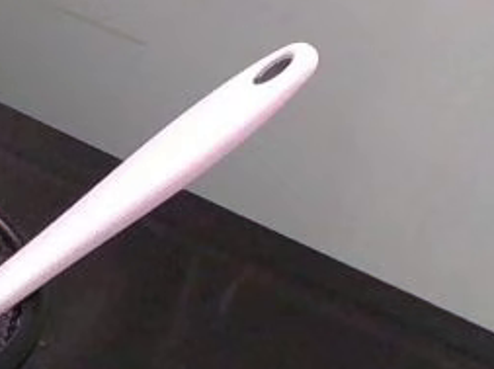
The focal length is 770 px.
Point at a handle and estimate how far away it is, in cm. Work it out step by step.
Pixel: (217, 122)
Opposite edges: (81, 199), (109, 236)
Size in pixels = √((109 − 81)² + (236 − 199)²) = 46 px
True size ≈ 1.1 cm
Depth = focal length × true size / size in pixels = 770 × 1.1 / 46 = 18.4 cm
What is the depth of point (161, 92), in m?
0.771
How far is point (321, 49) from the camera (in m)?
0.704
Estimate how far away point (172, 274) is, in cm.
37.2
